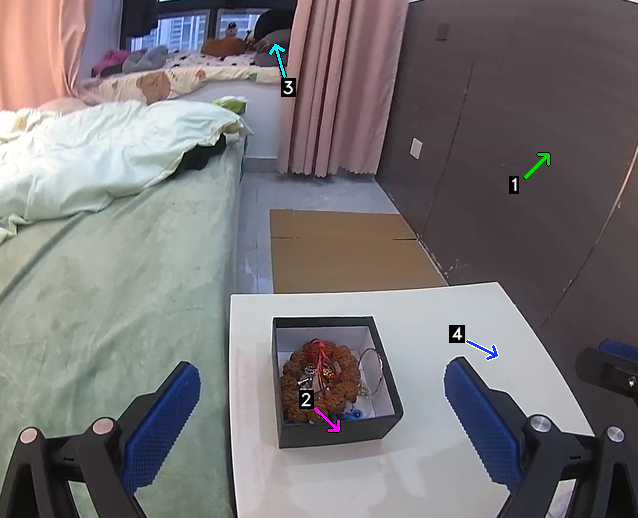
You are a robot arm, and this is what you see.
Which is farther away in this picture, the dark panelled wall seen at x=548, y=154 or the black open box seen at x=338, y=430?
dark panelled wall
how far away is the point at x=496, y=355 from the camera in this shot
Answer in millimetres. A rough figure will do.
363
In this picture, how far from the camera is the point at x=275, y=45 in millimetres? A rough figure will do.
1430
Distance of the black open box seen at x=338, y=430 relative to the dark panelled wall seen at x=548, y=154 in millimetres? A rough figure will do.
897
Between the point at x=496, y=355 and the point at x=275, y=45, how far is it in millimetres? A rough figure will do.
1788
